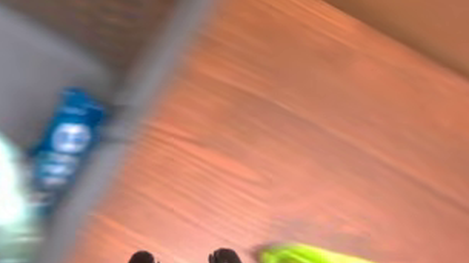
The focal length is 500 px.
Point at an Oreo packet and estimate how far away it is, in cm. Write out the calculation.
Position in the image: (69, 139)
Edge pixels: (36, 206), (89, 95)
Size in pixels = √((89 − 36)² + (206 − 95)²) = 123 px
True size ≈ 12.1 cm
Depth = focal length × true size ÷ size in pixels = 500 × 12.1 ÷ 123 = 49.2 cm
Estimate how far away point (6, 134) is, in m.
0.52
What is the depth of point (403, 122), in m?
0.61
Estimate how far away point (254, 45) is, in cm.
62.4
